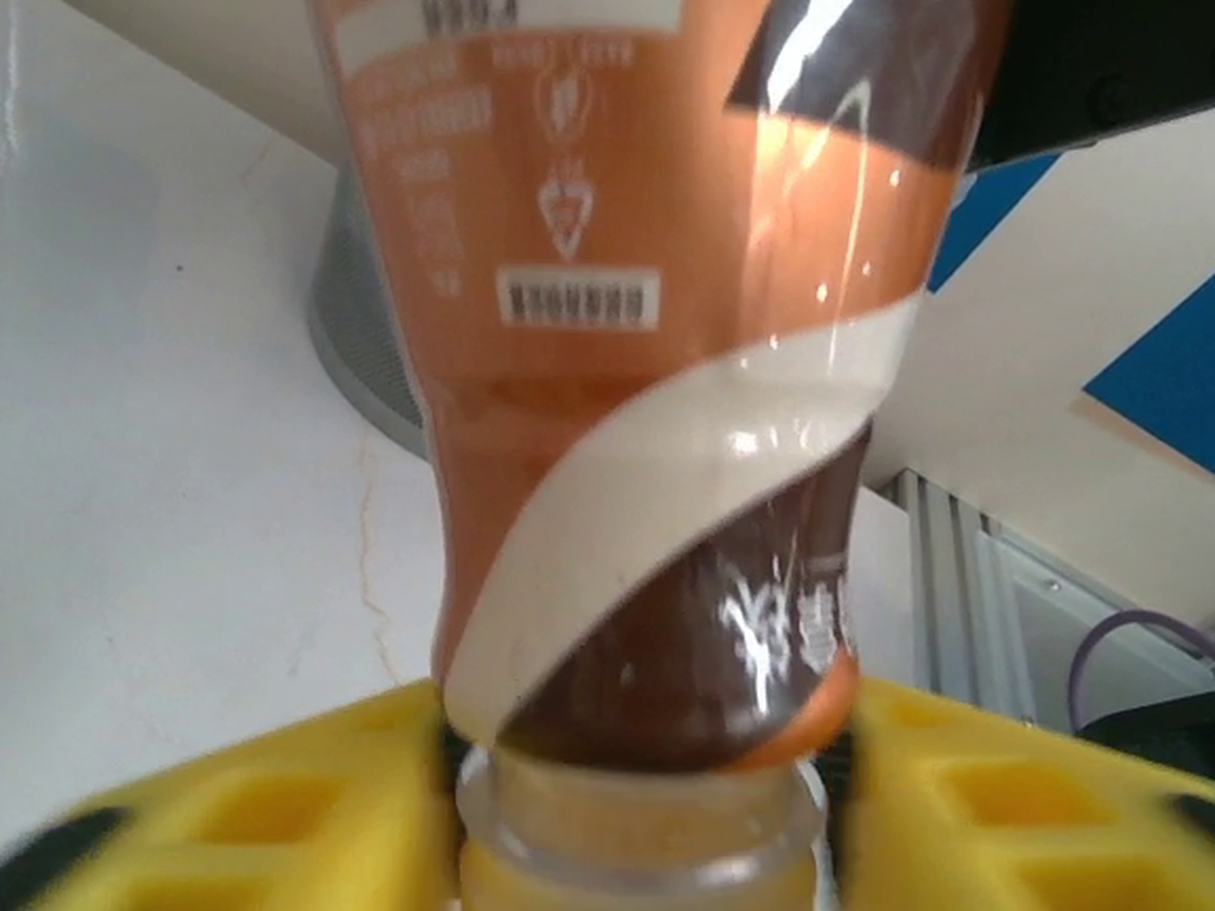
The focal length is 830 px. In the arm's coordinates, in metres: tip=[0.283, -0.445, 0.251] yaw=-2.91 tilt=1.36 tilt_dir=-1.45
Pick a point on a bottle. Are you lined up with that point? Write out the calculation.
Bottle: at (631, 325)
Spot straight below the gripper: (645, 716)
Offset right in the image ≈ -0.024 m
Offset up in the image ≈ 0.002 m
Image right, in the arm's axes = (cos(yaw), sin(yaw)) = (cos(-2.91), sin(-2.91)) = (-0.973, -0.230)
Image up, in the arm's axes = (-sin(yaw), cos(yaw)) = (0.230, -0.973)
Move = offset right * image right + offset up * image up = -0.024 * (-0.973, -0.230) + 0.002 * (0.230, -0.973) = (0.024, 0.004) m
New position = tip + move = (0.283, -0.445) + (0.024, 0.004) = (0.307, -0.441) m
Length of the move = sqrt(0.024^2 + 0.004^2) = 0.024 m
Lined up (within 0.02 m)? 0.024 >= 0.02, so no
